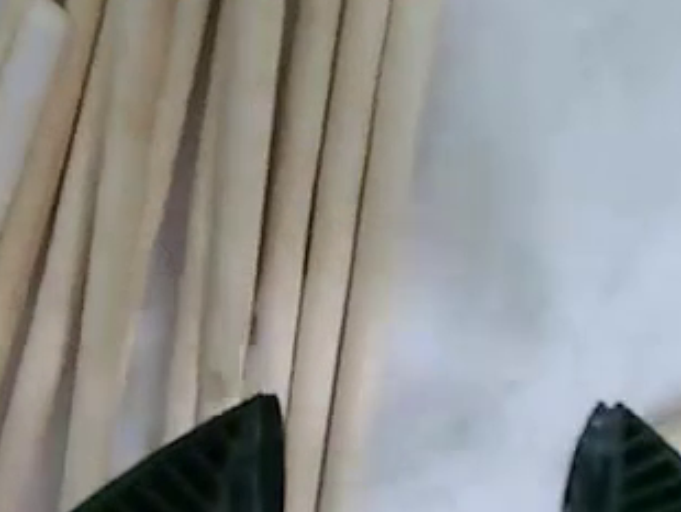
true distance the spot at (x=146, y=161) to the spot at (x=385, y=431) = 2.0 inches
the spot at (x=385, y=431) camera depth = 5.5 inches
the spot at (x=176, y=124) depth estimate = 5.1 inches
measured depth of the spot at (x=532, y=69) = 4.9 inches
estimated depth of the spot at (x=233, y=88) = 5.0 inches
